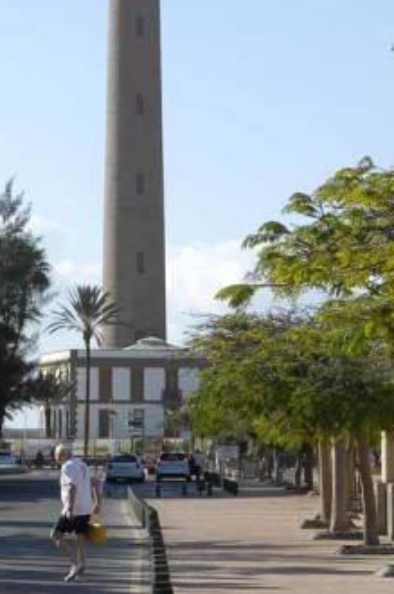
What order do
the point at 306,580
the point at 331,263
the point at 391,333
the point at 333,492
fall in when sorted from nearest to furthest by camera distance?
1. the point at 331,263
2. the point at 391,333
3. the point at 306,580
4. the point at 333,492

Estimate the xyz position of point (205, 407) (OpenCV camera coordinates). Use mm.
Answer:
(175, 2177, 42321)

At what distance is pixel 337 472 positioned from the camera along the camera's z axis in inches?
1663

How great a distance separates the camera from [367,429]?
1479 inches

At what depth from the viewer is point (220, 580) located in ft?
95.9

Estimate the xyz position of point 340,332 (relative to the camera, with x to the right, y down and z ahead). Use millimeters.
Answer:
(1427, 346, 21332)

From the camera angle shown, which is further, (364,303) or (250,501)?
(250,501)

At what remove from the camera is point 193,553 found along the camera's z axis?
3646 cm

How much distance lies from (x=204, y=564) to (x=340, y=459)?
9540mm

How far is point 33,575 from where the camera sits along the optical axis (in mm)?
29677

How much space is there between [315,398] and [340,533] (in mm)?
6139

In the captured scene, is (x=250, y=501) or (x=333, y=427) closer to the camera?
(x=333, y=427)

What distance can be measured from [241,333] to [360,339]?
803 inches

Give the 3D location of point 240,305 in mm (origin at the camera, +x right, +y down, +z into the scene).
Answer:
(400, 75, 19923)

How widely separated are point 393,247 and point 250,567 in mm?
17574

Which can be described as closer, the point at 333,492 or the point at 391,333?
the point at 391,333

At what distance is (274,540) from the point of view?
4163 cm

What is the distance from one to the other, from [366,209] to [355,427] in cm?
2119

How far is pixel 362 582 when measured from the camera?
28.8 meters

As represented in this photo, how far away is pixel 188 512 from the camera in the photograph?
5805 centimetres

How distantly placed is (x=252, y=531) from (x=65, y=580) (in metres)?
17.5

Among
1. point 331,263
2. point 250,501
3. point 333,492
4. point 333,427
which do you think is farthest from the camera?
point 250,501

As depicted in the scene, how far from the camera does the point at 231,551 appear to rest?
37.2 m
